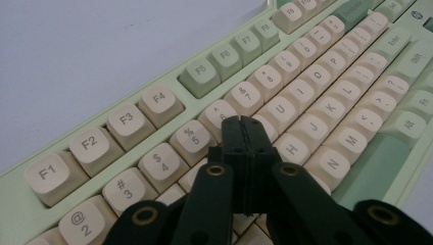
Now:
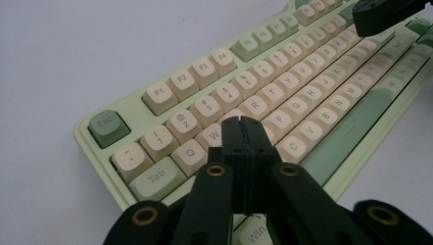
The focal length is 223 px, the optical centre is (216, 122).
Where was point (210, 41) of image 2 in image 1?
[164, 54]
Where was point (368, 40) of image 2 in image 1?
[375, 50]
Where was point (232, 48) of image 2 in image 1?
[180, 77]
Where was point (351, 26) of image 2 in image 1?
[352, 31]
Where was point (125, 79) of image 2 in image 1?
[38, 120]
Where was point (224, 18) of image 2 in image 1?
[185, 20]
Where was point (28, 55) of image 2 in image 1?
out of view
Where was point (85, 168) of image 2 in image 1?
out of view
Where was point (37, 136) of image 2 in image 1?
out of view
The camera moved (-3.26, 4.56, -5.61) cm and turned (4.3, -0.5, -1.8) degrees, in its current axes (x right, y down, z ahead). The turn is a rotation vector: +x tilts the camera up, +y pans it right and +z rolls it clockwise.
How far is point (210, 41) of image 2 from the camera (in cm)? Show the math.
Same point in image 1: (164, 54)
Lens distortion: small
With the camera's turn undone = (164, 54) rotated by (-4.3, 0.5, 1.8) degrees = (169, 71)
Disparity in x = 169 - 210 = -41 px
Pixels from centre = 169 - 216 = -47 px
Depth = (focal length * move right - pixels from centre * move ahead) / disparity = (223 * (-3.26) - (-47) * (-5.61)) / (-41) = (-726.98 - 263.67) / (-41) = -990.65 / (-41) = 24.2 cm
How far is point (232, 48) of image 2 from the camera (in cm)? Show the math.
Same point in image 1: (180, 77)
Lens distortion: small
With the camera's turn undone = (180, 77) rotated by (-4.3, 0.5, 1.8) degrees = (184, 93)
Disparity in x = 184 - 232 = -48 px
Pixels from centre = 184 - 216 = -32 px
Depth = (focal length * move right - pixels from centre * move ahead) / disparity = (223 * (-3.26) - (-32) * (-5.61)) / (-48) = (-726.98 - 179.52) / (-48) = -906.5 / (-48) = 18.9 cm
